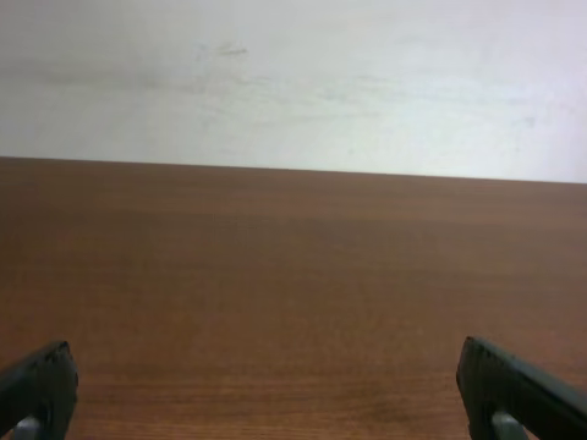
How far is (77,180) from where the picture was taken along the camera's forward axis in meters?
0.548

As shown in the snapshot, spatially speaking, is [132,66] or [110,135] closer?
[132,66]

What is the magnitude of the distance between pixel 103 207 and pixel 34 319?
19.8cm

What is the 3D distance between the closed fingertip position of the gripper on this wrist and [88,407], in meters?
0.230

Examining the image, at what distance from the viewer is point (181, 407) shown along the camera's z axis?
0.265 m

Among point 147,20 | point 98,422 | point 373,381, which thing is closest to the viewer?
point 98,422

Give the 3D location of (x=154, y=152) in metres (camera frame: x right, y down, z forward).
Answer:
(-0.218, -0.106, 0.610)

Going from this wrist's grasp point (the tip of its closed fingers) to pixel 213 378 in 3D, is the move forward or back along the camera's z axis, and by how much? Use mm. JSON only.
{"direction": "forward", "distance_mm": 193}

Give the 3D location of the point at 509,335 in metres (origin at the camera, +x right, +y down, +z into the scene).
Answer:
(0.187, 0.101, 0.354)

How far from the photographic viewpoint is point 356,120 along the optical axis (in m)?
0.601

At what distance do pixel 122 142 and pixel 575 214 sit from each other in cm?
66.6

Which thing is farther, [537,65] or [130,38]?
[537,65]

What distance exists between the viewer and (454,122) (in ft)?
2.006

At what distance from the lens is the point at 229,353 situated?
0.310 m

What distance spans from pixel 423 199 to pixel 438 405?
339mm

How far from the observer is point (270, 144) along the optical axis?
0.614 m

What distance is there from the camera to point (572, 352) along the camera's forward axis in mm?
343

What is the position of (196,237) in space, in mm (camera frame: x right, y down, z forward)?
(-111, 20, 448)

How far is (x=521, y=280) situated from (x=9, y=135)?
723 millimetres

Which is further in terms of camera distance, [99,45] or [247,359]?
[99,45]

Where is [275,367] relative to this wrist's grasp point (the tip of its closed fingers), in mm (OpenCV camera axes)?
(-7, 79, 207)

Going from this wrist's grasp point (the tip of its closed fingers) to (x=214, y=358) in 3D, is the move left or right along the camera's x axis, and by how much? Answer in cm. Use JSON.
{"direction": "left", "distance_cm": 5.5}

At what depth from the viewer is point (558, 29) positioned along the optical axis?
1.818 feet

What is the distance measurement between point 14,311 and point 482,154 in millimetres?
648

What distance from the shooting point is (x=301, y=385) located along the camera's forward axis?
11.43 inches

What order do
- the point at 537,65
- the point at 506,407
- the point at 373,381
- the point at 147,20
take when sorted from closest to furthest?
the point at 506,407
the point at 373,381
the point at 147,20
the point at 537,65

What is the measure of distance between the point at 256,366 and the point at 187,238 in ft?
0.630
